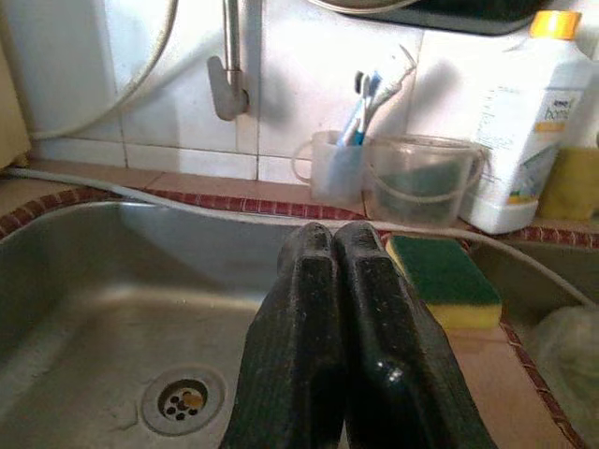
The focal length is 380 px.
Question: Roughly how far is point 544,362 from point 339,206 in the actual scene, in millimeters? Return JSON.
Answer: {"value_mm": 276}

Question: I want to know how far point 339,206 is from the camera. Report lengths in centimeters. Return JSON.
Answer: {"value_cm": 46.9}

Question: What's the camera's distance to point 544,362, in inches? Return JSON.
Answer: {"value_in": 15.6}

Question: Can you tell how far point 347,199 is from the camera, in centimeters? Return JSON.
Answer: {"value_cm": 46.7}

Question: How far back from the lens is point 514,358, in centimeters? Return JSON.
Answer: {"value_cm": 26.8}

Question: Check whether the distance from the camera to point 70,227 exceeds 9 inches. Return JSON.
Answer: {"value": true}

